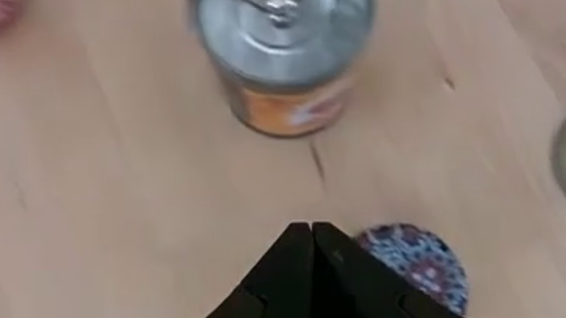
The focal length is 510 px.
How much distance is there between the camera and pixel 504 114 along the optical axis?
0.29 m

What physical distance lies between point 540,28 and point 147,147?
24.2 cm

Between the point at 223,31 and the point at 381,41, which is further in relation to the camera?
the point at 381,41

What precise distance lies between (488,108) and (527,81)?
29 millimetres

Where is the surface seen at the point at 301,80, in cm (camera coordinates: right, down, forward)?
(0.7, -3.2, 20.6)

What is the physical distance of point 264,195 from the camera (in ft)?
0.93

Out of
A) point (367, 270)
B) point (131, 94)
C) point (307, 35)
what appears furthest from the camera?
point (131, 94)

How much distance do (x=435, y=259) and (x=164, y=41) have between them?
197 millimetres

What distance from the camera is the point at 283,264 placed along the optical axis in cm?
8.2

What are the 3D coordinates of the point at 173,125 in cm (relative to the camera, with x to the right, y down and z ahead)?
(-6.4, -2.0, 29.3)

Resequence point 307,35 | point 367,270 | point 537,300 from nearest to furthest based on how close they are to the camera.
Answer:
point 367,270, point 307,35, point 537,300

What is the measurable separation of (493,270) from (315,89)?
0.15 meters

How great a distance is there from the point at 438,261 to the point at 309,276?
0.18m

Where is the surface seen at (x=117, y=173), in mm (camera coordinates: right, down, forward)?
(-96, 9, 287)

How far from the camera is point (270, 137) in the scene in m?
0.29

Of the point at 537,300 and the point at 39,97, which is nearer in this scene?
the point at 537,300

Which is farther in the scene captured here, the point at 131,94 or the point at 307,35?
the point at 131,94

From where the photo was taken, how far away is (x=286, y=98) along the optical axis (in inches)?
8.54

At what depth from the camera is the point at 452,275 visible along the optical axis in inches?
9.34

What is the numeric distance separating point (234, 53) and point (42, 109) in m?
0.15

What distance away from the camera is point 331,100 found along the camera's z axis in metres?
0.24

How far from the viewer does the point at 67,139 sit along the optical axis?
0.957 ft

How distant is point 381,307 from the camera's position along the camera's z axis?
2.70 inches
